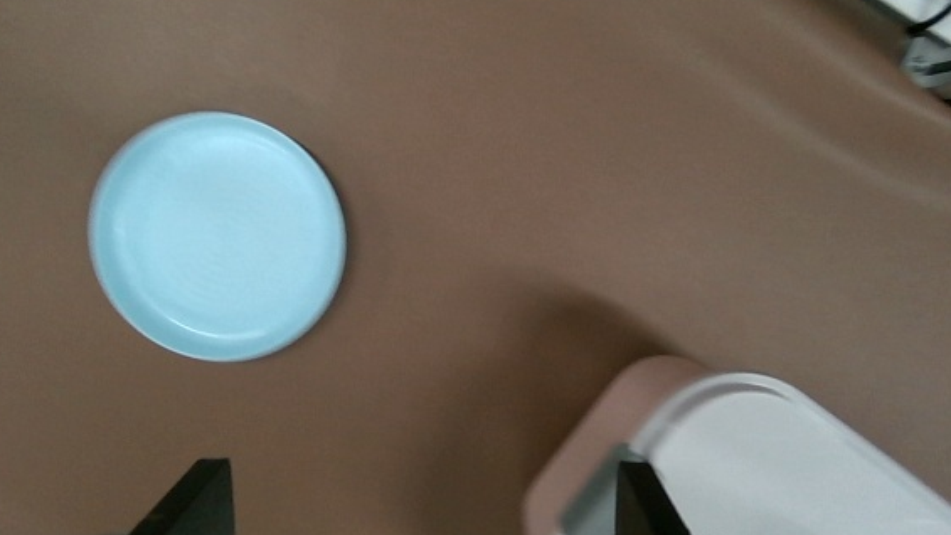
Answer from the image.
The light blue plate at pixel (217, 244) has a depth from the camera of 49.6 cm.
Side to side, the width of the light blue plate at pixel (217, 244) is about 18.7 cm.
